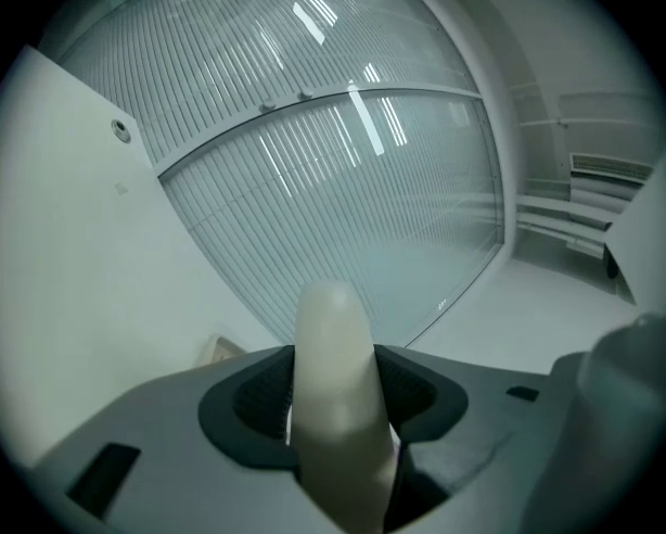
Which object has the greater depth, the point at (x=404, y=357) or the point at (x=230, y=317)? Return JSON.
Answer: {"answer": "point at (x=230, y=317)"}
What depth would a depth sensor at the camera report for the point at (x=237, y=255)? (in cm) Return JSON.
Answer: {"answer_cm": 43.6}
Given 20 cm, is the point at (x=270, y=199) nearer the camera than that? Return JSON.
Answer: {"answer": false}
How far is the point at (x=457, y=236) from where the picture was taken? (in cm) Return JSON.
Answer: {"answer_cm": 73.0}
